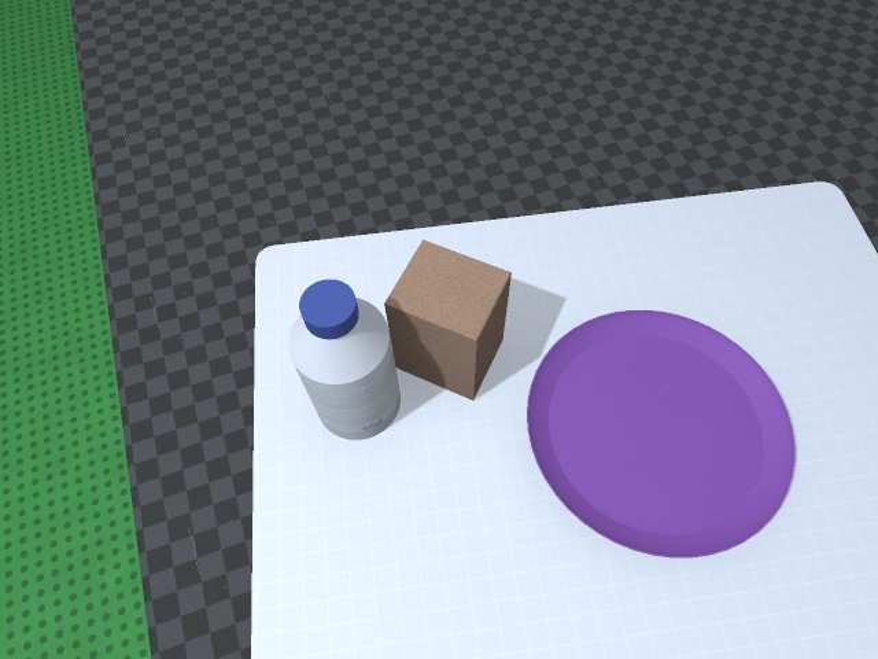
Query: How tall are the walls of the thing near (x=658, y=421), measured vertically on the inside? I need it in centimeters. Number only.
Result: 0.9
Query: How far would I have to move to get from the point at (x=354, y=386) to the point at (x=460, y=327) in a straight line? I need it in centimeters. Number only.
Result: 7.0
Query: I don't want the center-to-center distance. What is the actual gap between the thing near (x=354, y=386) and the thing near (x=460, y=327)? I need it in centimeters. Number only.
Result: 0.6
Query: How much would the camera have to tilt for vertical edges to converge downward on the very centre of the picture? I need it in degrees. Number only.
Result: 30
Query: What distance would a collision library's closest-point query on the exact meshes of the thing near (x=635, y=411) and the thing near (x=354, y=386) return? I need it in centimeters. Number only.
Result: 8.6
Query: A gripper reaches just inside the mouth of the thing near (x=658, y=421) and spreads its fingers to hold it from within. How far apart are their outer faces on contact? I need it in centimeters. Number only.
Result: 17.0
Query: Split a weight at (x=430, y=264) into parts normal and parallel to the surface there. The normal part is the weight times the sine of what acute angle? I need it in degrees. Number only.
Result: 90
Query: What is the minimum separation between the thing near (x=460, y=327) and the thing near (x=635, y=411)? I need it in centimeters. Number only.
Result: 3.2
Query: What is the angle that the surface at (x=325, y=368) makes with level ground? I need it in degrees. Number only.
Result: 57
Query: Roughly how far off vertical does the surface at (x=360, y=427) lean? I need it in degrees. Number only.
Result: 0
